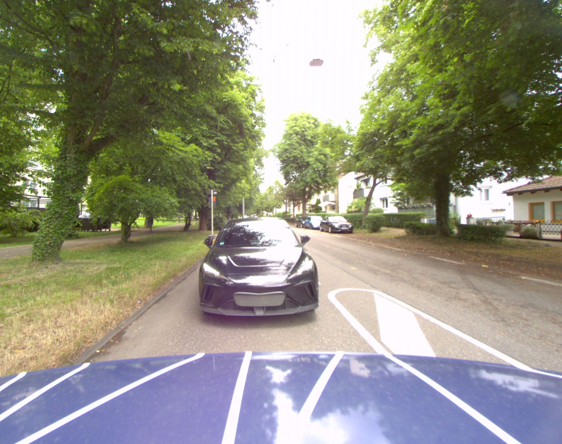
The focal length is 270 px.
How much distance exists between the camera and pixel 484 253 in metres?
11.7

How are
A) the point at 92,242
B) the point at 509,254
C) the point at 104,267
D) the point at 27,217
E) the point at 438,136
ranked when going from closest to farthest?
1. the point at 104,267
2. the point at 438,136
3. the point at 509,254
4. the point at 92,242
5. the point at 27,217

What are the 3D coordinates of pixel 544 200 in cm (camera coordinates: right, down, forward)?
(1495, -125, 1752)

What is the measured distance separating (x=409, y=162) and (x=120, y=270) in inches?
437

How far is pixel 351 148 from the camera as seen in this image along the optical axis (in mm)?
14608

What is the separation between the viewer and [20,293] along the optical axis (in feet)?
14.9

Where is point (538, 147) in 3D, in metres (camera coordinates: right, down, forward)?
(10.72, -3.17, 12.80)

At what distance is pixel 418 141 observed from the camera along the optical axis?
11.1m

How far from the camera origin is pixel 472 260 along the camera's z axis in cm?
999

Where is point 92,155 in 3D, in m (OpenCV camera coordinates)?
(-4.61, -1.62, 6.05)

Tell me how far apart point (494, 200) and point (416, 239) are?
482 inches

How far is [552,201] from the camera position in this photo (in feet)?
56.3

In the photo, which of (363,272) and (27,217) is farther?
(27,217)

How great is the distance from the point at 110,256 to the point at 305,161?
32406mm

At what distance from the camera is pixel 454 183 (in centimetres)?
1620

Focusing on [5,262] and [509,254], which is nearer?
[5,262]

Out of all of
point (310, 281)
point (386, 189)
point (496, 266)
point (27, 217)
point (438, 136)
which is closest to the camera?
point (310, 281)

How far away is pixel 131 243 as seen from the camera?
12.5 m

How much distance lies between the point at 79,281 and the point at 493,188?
2792 centimetres

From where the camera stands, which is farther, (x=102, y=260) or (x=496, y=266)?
(x=496, y=266)

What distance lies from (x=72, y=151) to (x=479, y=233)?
14849 mm

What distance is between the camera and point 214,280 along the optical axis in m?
3.73

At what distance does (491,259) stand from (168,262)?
10.9 metres
